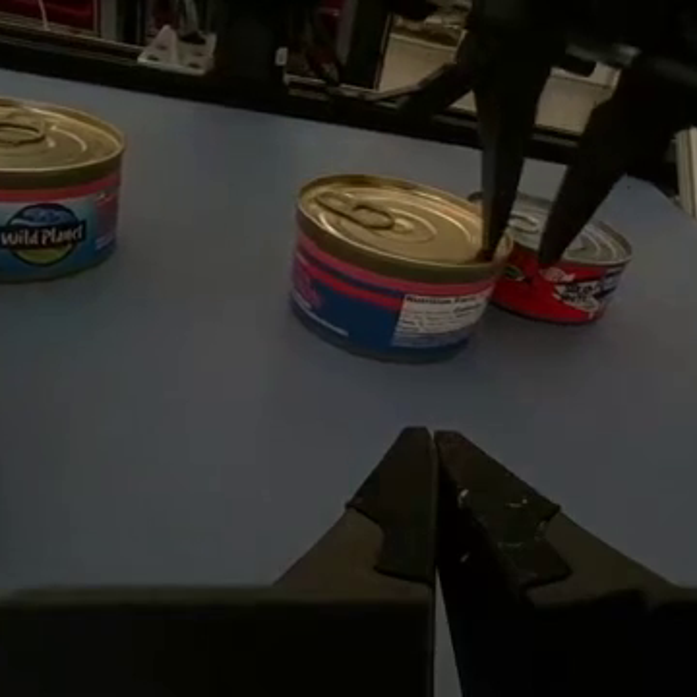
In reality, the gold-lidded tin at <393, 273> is 7.4 cm wide.
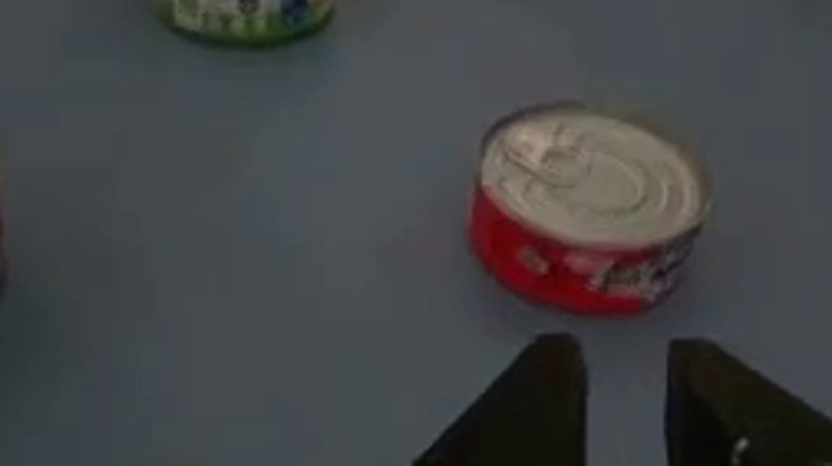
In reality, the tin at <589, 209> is 7.6 cm wide.
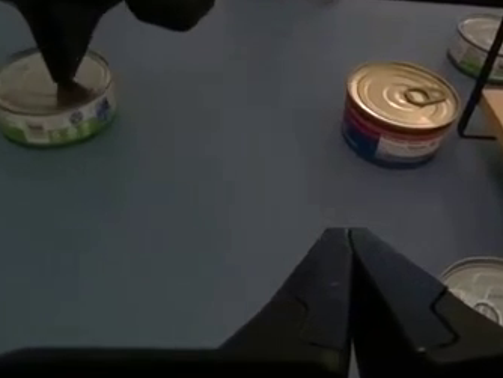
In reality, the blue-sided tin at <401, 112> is 7.7 cm wide.
